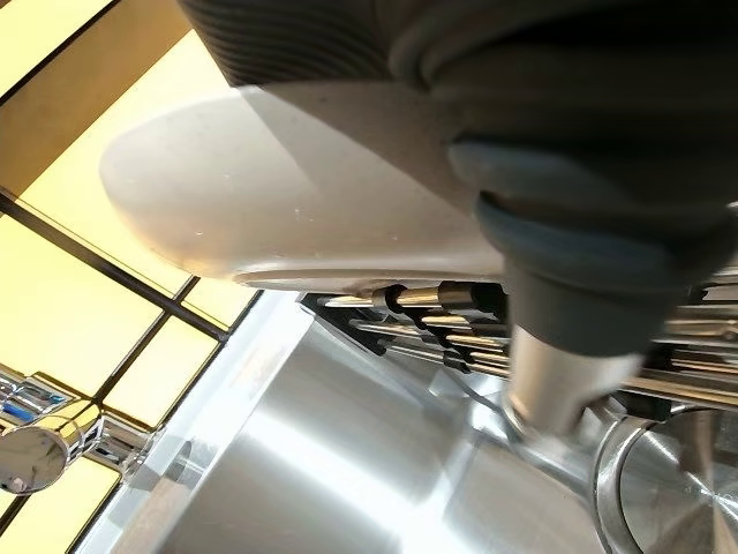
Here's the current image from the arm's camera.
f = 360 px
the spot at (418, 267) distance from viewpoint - 11.7 cm
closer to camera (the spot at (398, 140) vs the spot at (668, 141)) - The spot at (668, 141)
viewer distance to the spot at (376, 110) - 7.8 cm
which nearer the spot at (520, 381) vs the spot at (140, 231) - The spot at (520, 381)
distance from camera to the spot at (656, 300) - 6.5 cm
